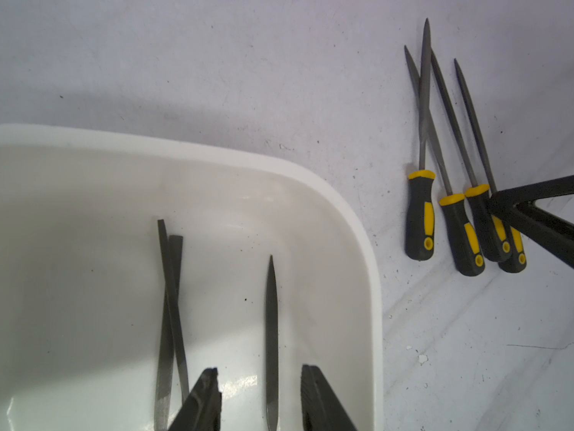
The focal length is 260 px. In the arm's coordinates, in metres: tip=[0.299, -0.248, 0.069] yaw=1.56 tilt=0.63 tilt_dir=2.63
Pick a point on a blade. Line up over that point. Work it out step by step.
Blade: pixel (424, 85)
Spot straight below the gripper: (221, 332)
Offset right in the picture ~ 0.163 m
Offset up in the picture ~ 0.169 m
Picture right, in the arm's axes = (cos(yaw), sin(yaw)) = (cos(1.56), sin(1.56)) = (0.011, 1.000)
Picture up, in the arm's axes = (-sin(yaw), cos(yaw)) = (-1.000, 0.011)
Move = offset right * picture right + offset up * picture up = 0.163 * (0.011, 1.000) + 0.169 * (-1.000, 0.011) = (-0.167, 0.165) m
Target = tip + move = (0.299, -0.248) + (-0.167, 0.165) = (0.132, -0.083) m
Distance to move = sqrt((-0.167)**2 + 0.165**2) = 0.235 m
Already lined up (within 0.02 m)? 0.235 >= 0.02, so no
